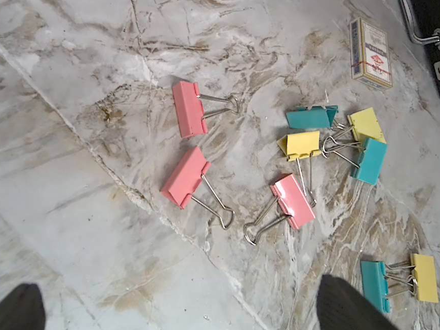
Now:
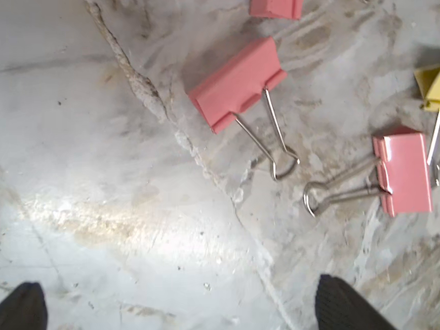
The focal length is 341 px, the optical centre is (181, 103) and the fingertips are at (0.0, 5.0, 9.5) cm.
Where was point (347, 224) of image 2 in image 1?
[275, 245]
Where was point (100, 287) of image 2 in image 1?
out of view
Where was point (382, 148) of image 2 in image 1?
[276, 190]
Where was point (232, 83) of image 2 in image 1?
[183, 177]
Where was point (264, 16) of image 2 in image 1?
[189, 136]
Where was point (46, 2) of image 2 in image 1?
[71, 162]
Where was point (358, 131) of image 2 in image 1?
[260, 184]
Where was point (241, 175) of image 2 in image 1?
[204, 232]
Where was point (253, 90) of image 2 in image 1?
[196, 177]
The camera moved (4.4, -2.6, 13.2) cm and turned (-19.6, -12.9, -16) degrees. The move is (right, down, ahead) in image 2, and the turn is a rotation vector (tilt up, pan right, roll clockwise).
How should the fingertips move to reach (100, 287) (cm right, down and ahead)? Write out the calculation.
Same point in image 1: out of view, so can't triangulate
Depth by eye ≈ 19.2 cm
Right of the camera ≈ -4.5 cm
Down from the camera ≈ 9.6 cm
From the fingertips = (right, down, depth) - fingertips = (-4.5, 9.6, 19.2) - (0.0, 5.0, 9.5) = (-4.5, 4.6, 9.7) cm
Is that point where the fingertips would close? no
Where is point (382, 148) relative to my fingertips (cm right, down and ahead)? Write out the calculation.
Same point in image 1: (276, 190)
Lens distortion: small, but non-square pixels can throw off triangulation
Depth by eye ≈ 21.5 cm
Right of the camera ≈ 12.7 cm
Down from the camera ≈ 2.6 cm
From the fingertips = (right, down, depth) - fingertips = (12.7, 2.6, 21.5) - (0.0, 5.0, 9.5) = (12.7, -2.4, 12.0) cm
Is that point where the fingertips would close? no
